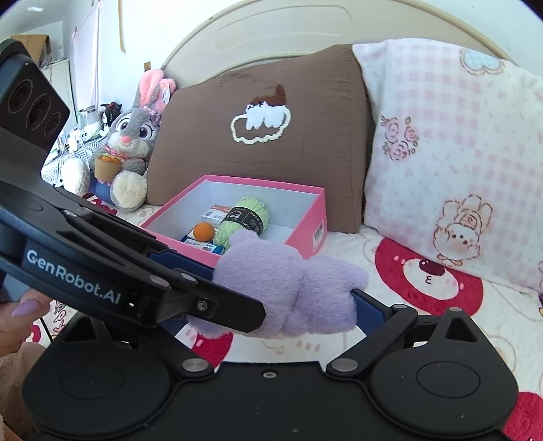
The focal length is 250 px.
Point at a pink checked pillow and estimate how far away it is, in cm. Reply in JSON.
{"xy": [453, 187], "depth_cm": 32.1}
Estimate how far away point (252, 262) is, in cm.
13.9
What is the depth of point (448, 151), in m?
0.305
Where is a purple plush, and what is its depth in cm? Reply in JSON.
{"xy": [304, 296], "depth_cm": 13.2}
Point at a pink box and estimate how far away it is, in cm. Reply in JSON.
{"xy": [297, 209], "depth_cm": 48.6}
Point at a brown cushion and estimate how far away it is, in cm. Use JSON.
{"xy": [319, 149], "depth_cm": 42.6}
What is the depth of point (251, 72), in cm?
49.3
